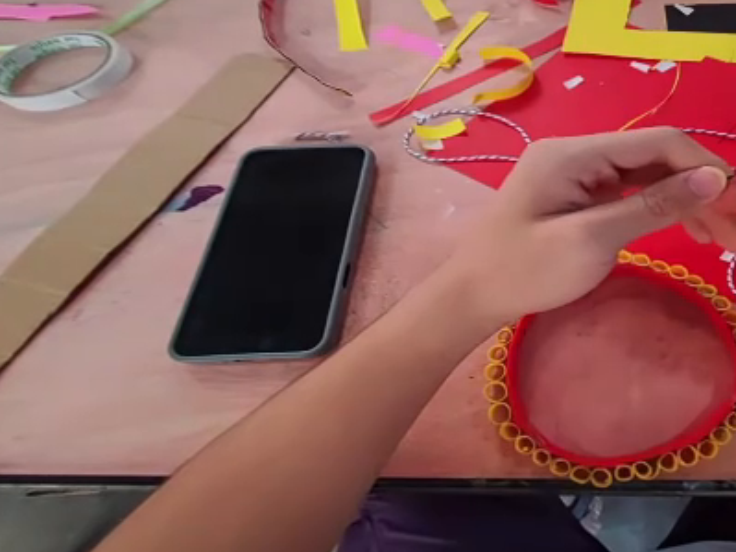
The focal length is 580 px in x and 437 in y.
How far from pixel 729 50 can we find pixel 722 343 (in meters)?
0.279

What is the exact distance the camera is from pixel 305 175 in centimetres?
40.1

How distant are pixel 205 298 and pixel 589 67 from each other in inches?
11.95

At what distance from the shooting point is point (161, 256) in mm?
428

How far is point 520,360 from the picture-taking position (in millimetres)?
316

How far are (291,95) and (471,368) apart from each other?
28.8 centimetres

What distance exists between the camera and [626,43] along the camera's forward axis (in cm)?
36.9

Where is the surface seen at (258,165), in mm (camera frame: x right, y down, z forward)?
(-66, -94, 419)

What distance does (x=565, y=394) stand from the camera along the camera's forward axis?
300 millimetres

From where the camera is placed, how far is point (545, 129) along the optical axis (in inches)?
14.35

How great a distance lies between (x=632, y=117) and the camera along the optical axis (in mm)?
345

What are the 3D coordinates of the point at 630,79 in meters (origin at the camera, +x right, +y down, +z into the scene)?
(0.170, -0.177, 0.357)

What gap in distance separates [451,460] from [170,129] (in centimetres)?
34.3

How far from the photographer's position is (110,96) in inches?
19.94

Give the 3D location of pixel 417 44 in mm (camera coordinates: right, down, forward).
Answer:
(28, -231, 438)

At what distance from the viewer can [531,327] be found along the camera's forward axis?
32.3 cm
